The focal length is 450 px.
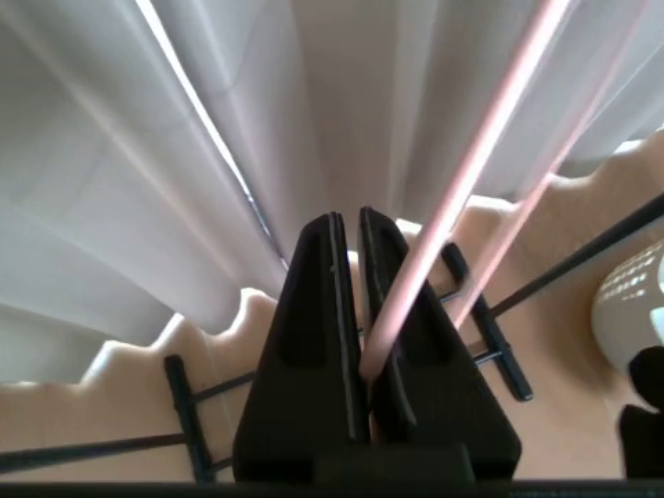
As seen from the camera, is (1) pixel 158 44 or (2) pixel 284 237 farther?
(2) pixel 284 237

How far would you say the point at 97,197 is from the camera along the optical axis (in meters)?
0.548

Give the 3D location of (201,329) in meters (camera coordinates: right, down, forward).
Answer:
(-0.309, 0.191, 1.058)

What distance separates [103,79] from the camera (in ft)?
1.326

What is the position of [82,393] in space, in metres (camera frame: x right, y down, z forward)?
(-0.623, 0.361, 1.099)

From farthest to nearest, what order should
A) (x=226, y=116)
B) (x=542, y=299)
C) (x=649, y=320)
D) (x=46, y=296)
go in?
(x=542, y=299) > (x=649, y=320) > (x=46, y=296) > (x=226, y=116)

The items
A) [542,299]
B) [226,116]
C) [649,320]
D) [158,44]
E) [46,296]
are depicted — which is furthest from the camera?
[542,299]

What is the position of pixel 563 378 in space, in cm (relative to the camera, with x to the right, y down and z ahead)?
(53.1, 29.7, 105.6)

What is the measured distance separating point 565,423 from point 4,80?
3.786ft

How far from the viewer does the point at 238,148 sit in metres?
0.534

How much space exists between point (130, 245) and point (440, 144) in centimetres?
54.7

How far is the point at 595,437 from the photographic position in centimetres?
100.5

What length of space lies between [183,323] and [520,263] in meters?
0.875

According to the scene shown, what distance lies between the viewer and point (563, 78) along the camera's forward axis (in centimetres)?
77.7

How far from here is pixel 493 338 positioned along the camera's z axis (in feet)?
3.553

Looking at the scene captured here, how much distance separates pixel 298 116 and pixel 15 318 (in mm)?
611

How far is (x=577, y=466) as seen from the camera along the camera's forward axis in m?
0.981

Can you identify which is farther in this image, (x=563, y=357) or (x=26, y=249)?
(x=563, y=357)

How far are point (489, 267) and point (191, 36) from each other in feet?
3.134

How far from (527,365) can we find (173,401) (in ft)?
2.766

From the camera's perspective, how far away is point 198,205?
2.216 feet

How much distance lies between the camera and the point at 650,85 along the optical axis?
0.919 m

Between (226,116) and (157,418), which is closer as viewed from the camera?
(226,116)
